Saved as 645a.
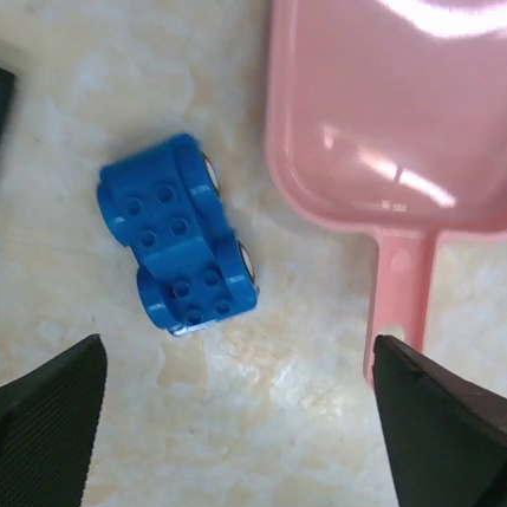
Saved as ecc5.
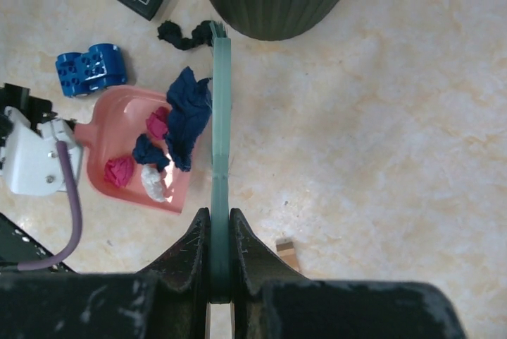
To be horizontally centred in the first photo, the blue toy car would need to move right.
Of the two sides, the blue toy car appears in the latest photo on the left.
